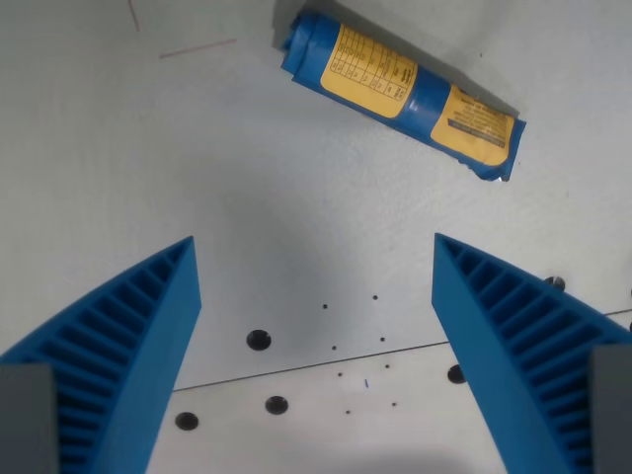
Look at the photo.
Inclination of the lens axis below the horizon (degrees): 66 degrees
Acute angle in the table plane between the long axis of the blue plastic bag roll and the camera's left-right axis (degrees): 27 degrees
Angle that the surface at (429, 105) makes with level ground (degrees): 5 degrees
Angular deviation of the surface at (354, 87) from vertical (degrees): 72 degrees
